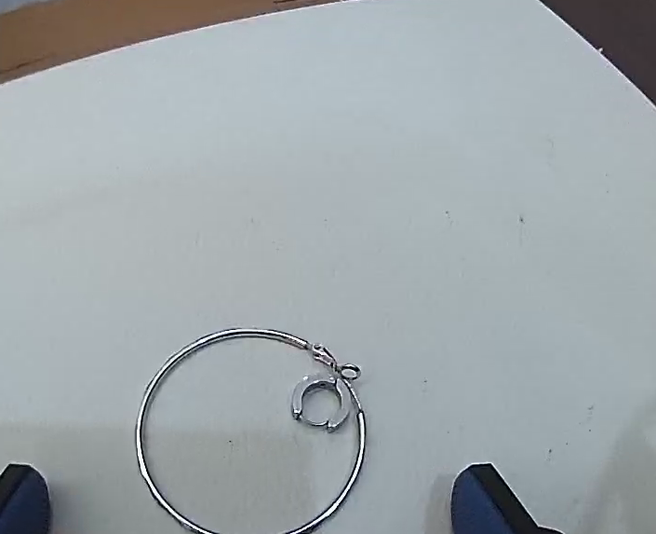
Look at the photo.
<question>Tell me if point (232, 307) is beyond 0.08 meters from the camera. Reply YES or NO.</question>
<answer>YES</answer>
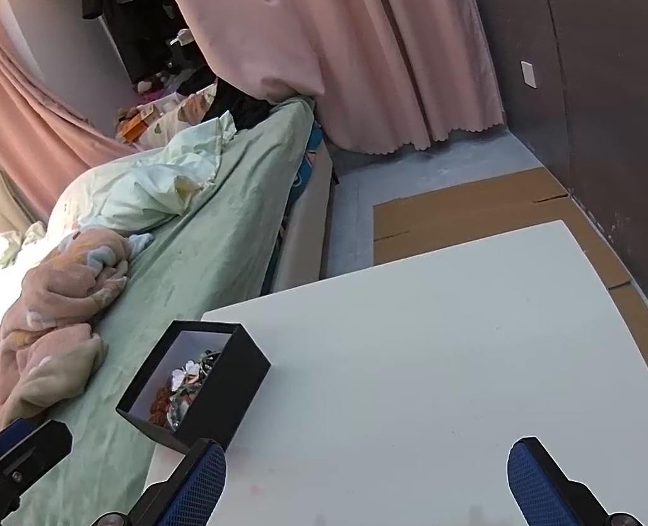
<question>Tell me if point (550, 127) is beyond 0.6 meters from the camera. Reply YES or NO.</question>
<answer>YES</answer>
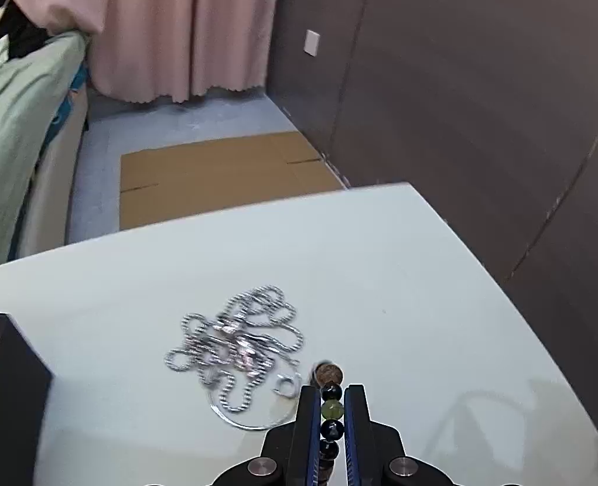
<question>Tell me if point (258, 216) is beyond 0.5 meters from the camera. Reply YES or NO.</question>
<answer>NO</answer>
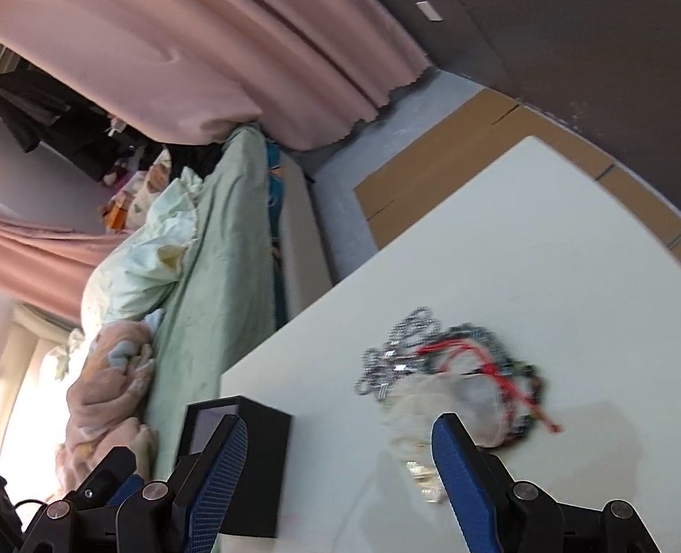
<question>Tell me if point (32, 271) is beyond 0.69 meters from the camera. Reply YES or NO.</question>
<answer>YES</answer>
